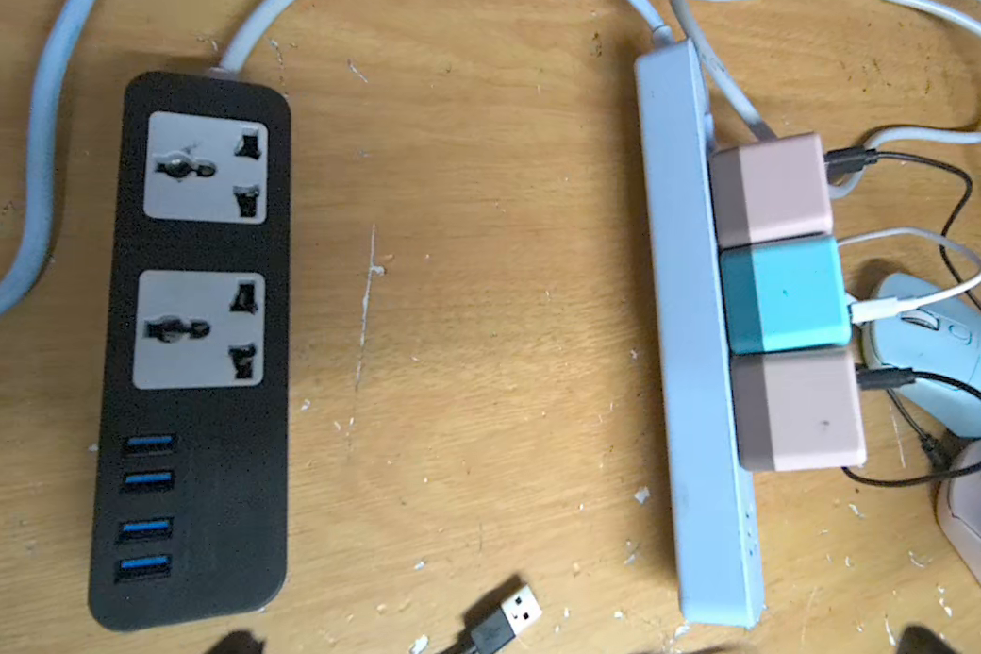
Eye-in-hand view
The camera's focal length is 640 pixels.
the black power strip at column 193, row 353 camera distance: 18 cm
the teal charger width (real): 4 cm
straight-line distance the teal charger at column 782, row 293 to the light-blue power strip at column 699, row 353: 4 cm
